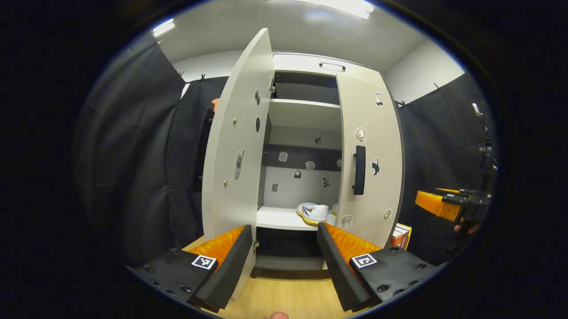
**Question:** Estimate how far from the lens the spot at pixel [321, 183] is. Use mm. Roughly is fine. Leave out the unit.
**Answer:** 669

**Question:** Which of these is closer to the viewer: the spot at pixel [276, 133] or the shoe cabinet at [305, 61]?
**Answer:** shoe cabinet at [305, 61]

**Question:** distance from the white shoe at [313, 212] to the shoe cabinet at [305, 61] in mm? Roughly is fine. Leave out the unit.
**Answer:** 674

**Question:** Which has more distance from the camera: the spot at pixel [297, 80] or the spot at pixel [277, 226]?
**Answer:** spot at pixel [297, 80]

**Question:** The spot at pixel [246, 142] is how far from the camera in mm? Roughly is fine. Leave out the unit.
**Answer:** 265

